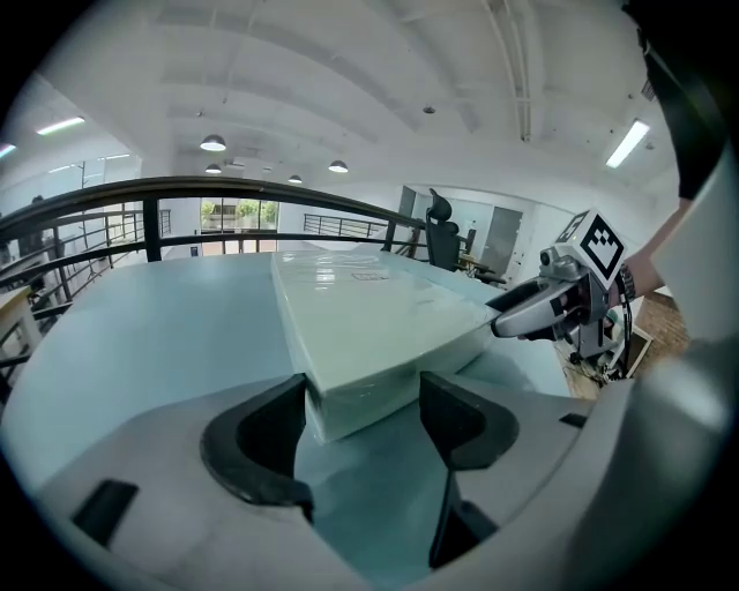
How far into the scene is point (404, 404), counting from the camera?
About 0.12 meters.
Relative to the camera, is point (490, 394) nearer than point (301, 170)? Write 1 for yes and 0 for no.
1
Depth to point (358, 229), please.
About 6.13 meters.
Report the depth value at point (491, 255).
About 4.74 meters.
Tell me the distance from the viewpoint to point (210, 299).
About 0.23 meters.
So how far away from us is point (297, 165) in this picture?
About 5.50 meters.
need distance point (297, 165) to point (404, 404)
About 7.76 meters.
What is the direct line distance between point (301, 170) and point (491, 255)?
About 7.37 meters.
